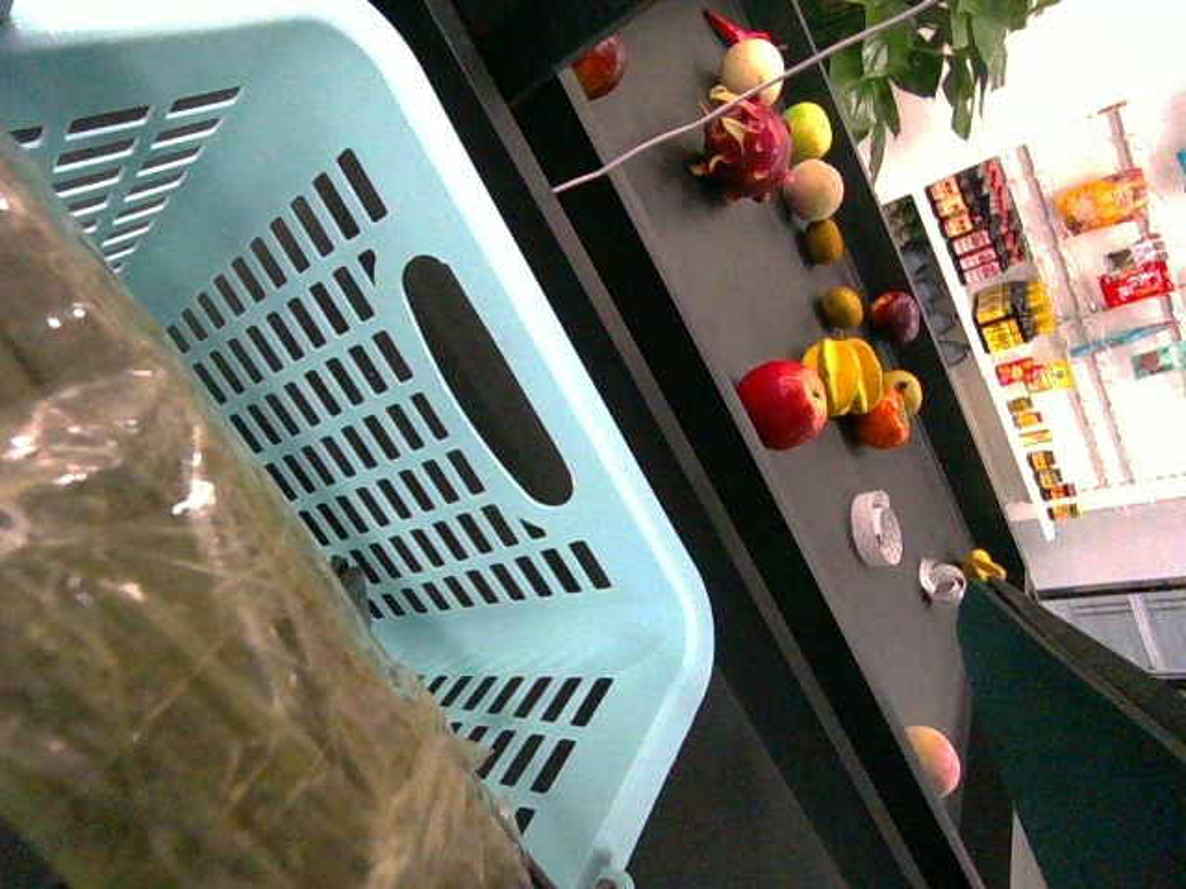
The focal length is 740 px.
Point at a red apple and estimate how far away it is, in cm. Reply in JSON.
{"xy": [784, 399], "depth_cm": 76.6}
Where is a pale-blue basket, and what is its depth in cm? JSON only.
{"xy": [256, 156], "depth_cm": 25.1}
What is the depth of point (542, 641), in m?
0.329
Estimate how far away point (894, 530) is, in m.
1.029
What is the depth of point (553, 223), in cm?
49.5
